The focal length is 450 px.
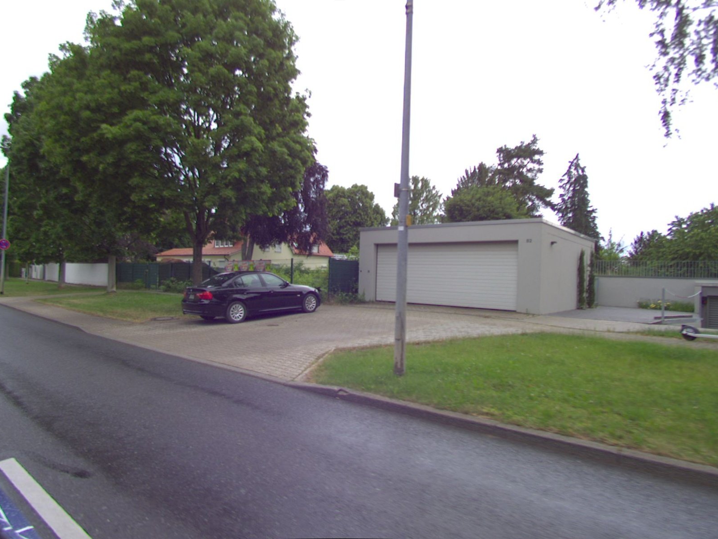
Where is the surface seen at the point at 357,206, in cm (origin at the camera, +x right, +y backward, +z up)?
(-32, -7142, 971)

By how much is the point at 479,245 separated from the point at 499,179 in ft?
142

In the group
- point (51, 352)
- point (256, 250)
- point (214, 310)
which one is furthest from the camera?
point (256, 250)

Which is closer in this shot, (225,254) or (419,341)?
(419,341)

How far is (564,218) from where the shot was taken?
52.2 metres

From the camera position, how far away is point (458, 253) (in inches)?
660

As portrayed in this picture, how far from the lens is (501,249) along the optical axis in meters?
15.8

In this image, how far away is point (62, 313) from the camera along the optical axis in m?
18.0

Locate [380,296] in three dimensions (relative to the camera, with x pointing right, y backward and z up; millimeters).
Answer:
(890, -18866, -1103)

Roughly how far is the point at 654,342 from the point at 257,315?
9612 mm

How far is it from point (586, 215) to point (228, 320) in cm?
5324

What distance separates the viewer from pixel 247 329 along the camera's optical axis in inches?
473

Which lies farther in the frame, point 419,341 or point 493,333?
point 493,333

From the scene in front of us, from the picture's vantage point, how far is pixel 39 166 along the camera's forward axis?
19692 millimetres

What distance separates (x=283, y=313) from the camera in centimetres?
1382

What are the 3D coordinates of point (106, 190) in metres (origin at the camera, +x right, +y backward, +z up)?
(-8.70, -15.11, 2.66)

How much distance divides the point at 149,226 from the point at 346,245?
53.5 metres

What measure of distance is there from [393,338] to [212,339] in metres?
4.22

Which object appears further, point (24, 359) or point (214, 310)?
point (214, 310)

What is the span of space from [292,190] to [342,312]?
4.69m

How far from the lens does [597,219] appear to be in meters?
54.9

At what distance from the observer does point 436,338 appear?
31.4ft

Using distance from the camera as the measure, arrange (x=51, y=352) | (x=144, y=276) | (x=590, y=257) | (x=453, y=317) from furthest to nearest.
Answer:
(x=144, y=276), (x=590, y=257), (x=453, y=317), (x=51, y=352)
